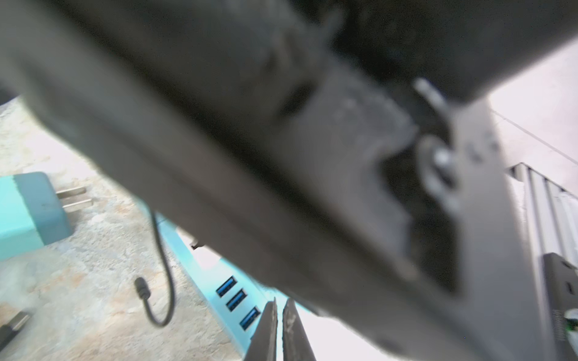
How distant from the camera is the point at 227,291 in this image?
132 mm

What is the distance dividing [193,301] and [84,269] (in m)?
0.07

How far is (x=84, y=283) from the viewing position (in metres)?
0.12

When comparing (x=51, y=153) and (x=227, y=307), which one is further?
(x=51, y=153)

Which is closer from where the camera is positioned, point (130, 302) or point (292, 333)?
point (292, 333)

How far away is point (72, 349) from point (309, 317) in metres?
0.15

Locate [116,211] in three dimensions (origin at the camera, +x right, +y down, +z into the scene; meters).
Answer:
(-0.135, 0.023, 0.154)

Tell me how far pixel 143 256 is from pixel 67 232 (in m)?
0.05

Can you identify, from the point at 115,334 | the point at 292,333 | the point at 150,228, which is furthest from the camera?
the point at 150,228

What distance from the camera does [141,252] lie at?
144 mm

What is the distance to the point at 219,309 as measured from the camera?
0.13m

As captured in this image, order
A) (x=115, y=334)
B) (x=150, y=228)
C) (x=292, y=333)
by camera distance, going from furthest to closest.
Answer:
(x=150, y=228), (x=115, y=334), (x=292, y=333)

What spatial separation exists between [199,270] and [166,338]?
4.2 centimetres

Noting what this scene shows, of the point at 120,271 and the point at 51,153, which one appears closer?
the point at 120,271

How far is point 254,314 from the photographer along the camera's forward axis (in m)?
0.13

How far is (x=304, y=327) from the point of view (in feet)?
0.23

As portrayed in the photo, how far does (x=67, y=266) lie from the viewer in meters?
0.13

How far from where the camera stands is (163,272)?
0.14 m

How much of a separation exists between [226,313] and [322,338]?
0.08 metres

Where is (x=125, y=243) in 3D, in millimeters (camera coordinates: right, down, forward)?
(-120, 43, 144)

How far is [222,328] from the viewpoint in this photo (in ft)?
0.44

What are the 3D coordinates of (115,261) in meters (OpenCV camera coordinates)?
(-0.122, 0.053, 0.136)
